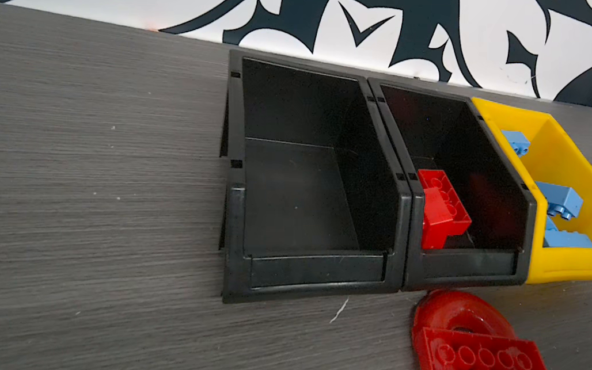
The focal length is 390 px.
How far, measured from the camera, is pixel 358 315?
0.282 m

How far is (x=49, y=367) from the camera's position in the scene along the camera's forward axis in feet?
0.760

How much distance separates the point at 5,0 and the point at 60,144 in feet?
0.786

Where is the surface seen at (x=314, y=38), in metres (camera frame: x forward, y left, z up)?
(0.546, -0.032, 0.191)

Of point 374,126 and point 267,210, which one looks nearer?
point 374,126

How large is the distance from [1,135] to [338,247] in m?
0.258

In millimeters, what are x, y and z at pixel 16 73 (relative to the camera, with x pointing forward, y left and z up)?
(377, 226, 87)

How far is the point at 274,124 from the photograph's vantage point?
0.371m

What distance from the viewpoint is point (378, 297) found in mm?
295

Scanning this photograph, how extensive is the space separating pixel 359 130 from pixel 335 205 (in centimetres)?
6.6

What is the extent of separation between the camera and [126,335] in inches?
9.77

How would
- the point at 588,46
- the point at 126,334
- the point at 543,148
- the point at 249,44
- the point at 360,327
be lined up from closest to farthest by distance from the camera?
1. the point at 126,334
2. the point at 360,327
3. the point at 543,148
4. the point at 249,44
5. the point at 588,46

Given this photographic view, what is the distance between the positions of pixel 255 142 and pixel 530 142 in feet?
0.975

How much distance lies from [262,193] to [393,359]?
163mm

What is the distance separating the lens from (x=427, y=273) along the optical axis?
0.273 metres

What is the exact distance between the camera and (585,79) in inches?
26.46

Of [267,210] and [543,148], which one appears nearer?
[267,210]

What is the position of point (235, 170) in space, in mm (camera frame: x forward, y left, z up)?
(241, 33, 8)

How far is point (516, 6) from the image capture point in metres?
0.552

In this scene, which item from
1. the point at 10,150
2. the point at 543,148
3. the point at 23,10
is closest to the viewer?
the point at 10,150

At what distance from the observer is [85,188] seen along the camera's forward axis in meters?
0.312

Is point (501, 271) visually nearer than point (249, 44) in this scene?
Yes

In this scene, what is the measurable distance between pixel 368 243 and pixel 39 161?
0.808ft
